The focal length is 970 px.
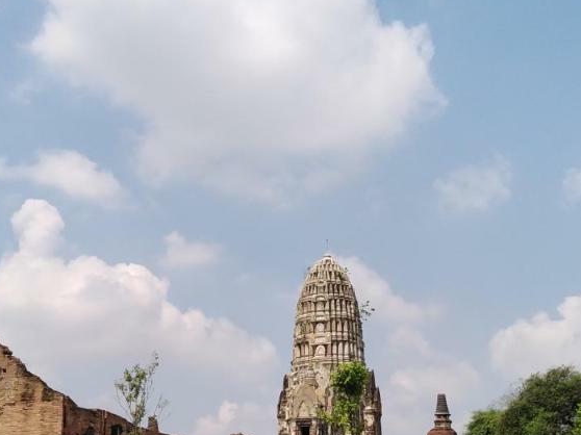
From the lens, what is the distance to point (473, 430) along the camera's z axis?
56.2 meters

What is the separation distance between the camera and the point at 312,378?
2481 inches

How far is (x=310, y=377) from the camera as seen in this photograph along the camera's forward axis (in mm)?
63139

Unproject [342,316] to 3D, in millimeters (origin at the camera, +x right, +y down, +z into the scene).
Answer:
(3545, 6905, 66583)

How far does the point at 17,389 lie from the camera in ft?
84.3

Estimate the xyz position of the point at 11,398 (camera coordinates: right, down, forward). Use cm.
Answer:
(-752, 488, 2566)

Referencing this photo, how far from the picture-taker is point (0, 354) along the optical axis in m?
26.2

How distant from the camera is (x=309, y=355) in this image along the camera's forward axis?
2588 inches

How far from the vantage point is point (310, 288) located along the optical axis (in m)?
68.4

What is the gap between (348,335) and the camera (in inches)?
2589

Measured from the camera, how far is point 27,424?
82.8 ft
